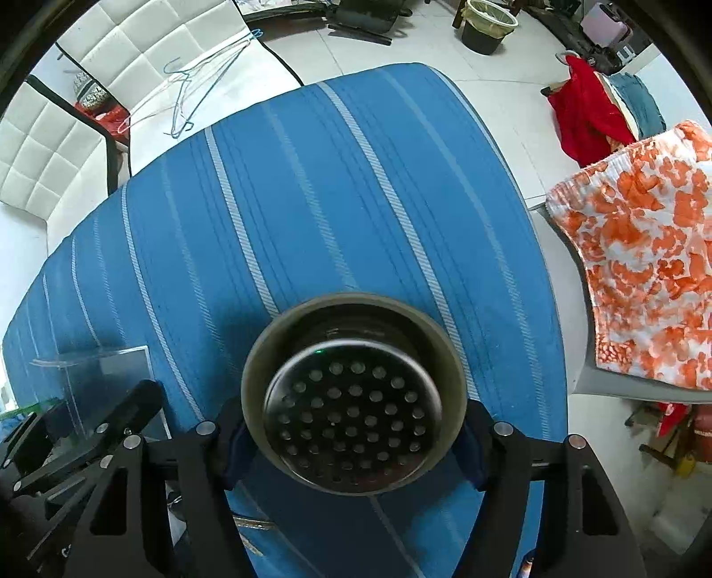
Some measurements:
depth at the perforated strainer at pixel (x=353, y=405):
70 mm
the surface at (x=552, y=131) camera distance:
799 mm
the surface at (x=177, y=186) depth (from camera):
113 mm
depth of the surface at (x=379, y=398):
69 mm
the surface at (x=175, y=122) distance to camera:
407 mm
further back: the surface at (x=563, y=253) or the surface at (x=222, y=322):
The surface at (x=563, y=253)
